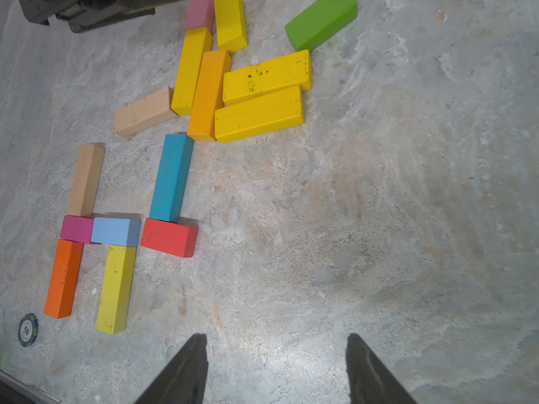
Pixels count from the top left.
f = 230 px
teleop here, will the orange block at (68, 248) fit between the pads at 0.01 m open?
no
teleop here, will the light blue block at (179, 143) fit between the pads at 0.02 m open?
no
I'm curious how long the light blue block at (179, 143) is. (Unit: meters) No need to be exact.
0.09 m
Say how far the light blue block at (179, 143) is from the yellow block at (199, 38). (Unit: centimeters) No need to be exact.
12 cm
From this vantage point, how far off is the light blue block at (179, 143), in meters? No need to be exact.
0.25 m
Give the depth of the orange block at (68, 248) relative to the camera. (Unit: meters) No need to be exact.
0.29 m
